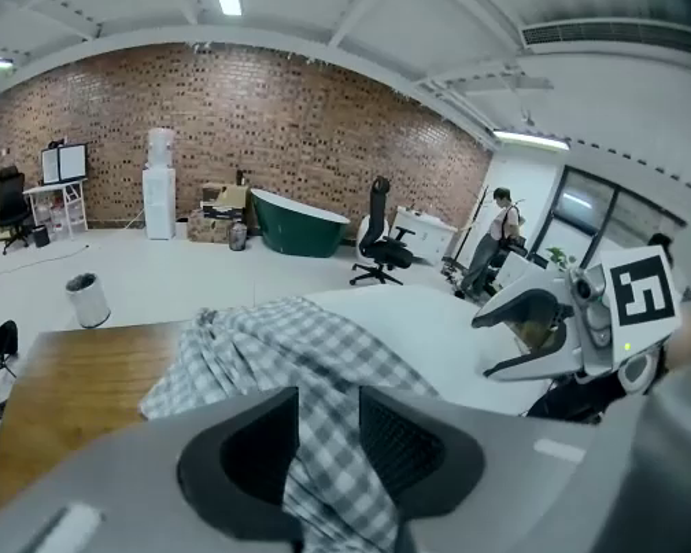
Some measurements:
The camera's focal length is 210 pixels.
> What's the camera's distance to the green tub seen at (295,218)? Answer in m.
around 2.33 metres
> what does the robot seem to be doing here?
handling or folding a checkered cloth
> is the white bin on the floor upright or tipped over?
it's standing upright.
> Could you figure out which of pixel (274,136) and pixel (165,235) is farther away?
pixel (274,136)
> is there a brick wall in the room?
yes, there's a brick wall along the back.
